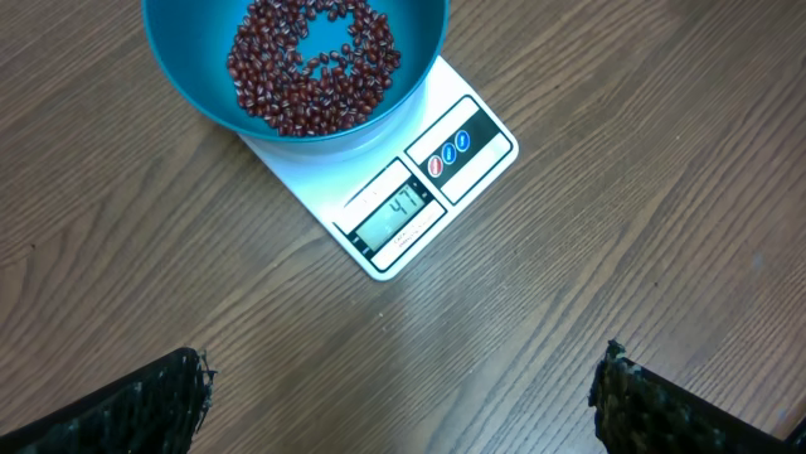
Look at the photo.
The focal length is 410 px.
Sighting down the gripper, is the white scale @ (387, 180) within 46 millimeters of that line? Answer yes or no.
yes
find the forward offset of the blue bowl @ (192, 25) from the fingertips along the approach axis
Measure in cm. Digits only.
21
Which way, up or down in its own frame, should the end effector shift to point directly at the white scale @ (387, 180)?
down
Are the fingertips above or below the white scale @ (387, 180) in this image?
below
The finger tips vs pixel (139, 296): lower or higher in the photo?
lower
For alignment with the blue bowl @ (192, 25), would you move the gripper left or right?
left
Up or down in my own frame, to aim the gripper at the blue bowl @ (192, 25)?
up
